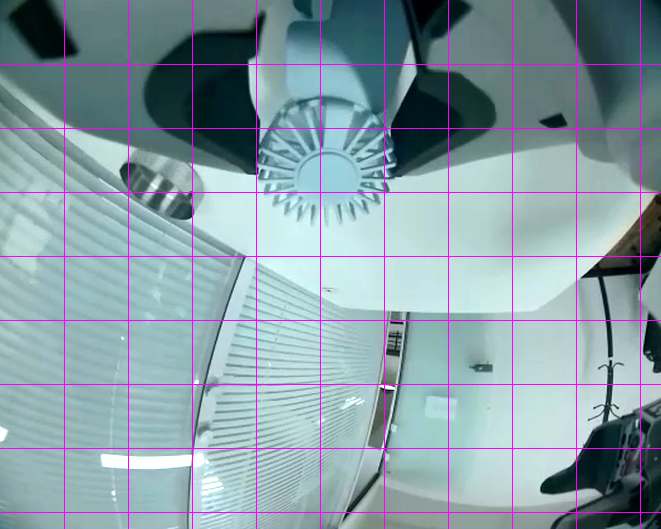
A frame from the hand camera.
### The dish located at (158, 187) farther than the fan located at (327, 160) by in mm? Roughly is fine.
roughly 101 mm

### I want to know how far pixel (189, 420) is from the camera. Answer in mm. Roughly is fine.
roughly 247 mm

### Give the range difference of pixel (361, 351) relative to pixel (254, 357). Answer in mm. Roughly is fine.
roughly 479 mm

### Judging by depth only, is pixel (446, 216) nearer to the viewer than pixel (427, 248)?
yes

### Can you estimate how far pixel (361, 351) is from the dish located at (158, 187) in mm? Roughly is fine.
roughly 943 mm

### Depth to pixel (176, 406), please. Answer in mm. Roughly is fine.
roughly 236 mm

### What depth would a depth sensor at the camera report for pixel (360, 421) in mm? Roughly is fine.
roughly 863 mm

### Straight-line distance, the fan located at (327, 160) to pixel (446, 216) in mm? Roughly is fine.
roughly 146 mm

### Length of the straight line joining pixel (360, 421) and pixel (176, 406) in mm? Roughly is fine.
roughly 978 mm

